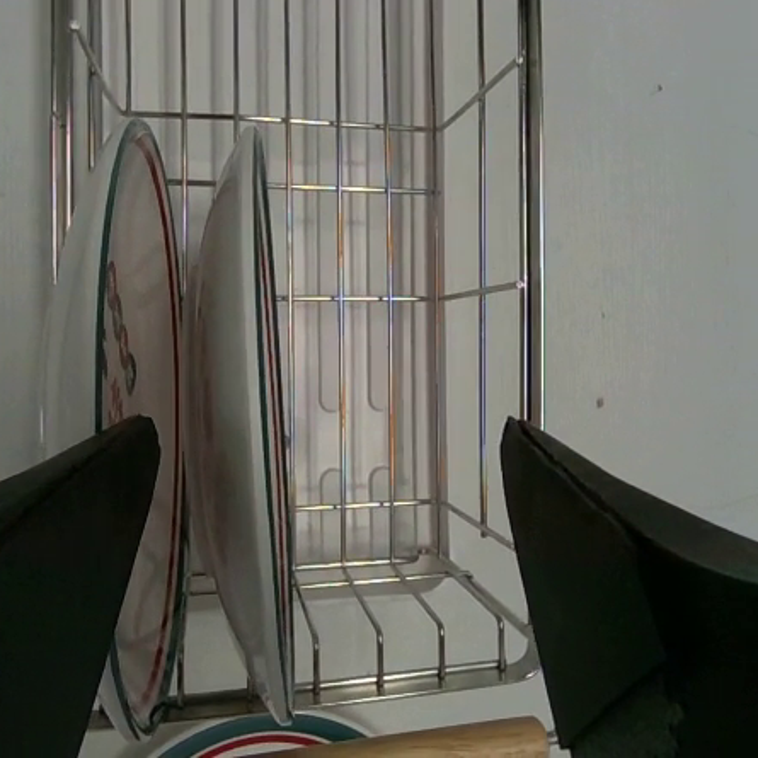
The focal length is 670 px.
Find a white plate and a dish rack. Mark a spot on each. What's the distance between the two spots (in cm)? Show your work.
White plate: at (232, 344), depth ≈ 15.3 cm
Dish rack: at (380, 58), depth ≈ 38.4 cm
Difference in the image plane ≈ 17.6 cm
Depth difference = 38.4 - 15.3 = 23.1 cm
Total distance = √(difference in the image plane² + depth difference²) = √(17.6² + 23.1²) = 29.0 cm
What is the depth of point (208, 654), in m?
0.37
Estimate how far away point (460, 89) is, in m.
0.40
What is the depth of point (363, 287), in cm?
38.3
